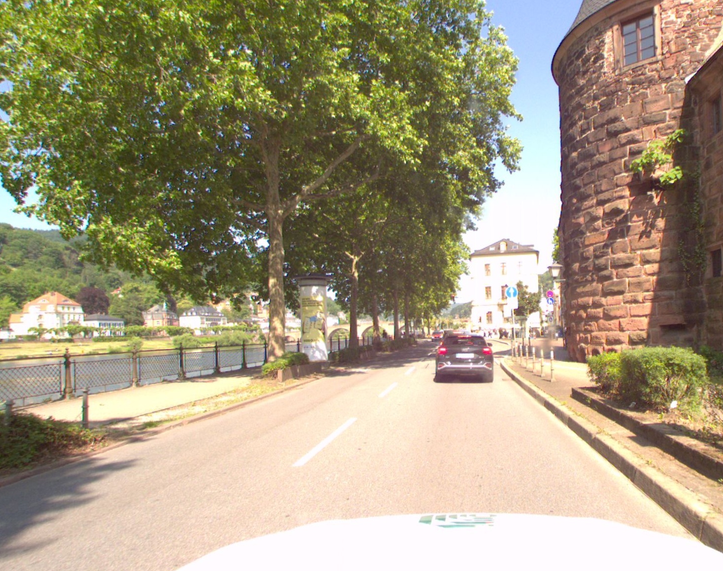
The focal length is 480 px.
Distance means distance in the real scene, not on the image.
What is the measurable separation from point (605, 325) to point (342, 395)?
9181mm

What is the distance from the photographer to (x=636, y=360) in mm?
5847

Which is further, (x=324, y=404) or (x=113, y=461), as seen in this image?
(x=324, y=404)

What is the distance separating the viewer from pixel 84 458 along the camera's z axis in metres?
7.56

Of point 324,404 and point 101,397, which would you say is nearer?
point 324,404

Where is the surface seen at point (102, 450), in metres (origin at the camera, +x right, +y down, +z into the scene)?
(-3.81, 2.51, 7.95)

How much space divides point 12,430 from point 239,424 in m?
3.26

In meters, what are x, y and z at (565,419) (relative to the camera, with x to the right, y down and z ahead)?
(3.35, 2.16, 7.27)

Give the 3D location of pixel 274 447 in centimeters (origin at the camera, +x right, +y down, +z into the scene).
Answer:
(-116, 225, 690)

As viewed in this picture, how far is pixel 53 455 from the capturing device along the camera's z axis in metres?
7.53

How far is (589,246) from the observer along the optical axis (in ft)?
52.0

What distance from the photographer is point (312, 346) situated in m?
22.6

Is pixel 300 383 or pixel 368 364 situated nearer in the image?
pixel 300 383

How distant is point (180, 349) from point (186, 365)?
71 centimetres

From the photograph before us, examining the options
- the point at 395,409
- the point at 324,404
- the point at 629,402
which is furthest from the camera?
the point at 324,404

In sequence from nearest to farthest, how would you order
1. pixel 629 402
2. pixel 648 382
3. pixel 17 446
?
pixel 648 382 < pixel 629 402 < pixel 17 446

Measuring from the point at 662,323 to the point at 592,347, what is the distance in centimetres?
260

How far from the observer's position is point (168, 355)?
17.9 m

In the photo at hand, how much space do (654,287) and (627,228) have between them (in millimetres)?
2114

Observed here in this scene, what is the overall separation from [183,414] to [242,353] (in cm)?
1220

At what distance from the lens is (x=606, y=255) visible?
1513cm

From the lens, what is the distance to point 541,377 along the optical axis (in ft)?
41.9

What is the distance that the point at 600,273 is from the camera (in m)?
15.2
